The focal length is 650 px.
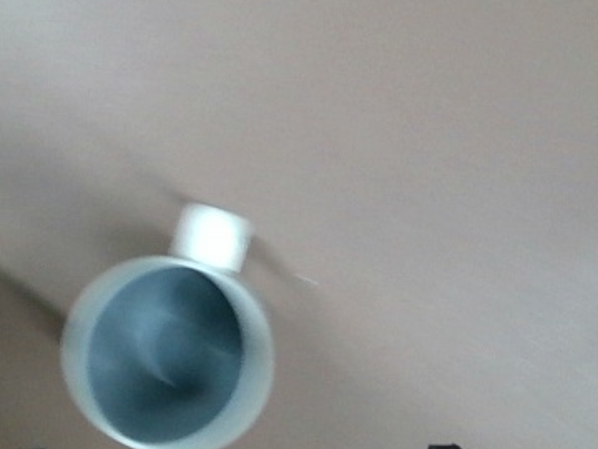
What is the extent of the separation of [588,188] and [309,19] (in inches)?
7.34

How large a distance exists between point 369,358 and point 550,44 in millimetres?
207

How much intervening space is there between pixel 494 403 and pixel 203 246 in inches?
7.33

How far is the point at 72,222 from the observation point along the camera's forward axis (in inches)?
14.36

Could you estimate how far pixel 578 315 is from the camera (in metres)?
0.37

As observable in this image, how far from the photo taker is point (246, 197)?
0.36 m

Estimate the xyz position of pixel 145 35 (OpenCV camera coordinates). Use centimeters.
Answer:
(-8.9, -10.9, 36.7)

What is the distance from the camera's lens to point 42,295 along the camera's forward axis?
364 mm

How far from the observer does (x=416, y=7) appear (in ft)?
1.21

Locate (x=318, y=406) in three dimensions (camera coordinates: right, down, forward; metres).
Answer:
(0.011, 0.103, 0.365)

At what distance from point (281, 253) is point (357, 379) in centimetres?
8.4

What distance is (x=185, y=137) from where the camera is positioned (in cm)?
36.6

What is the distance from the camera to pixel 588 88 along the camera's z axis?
1.210ft

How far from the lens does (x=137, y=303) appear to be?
0.34m

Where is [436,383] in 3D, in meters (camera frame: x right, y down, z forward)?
(0.077, 0.090, 0.366)

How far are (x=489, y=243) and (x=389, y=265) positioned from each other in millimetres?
58

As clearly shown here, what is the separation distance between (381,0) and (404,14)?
1.5 cm

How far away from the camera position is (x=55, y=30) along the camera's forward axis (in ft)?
1.21
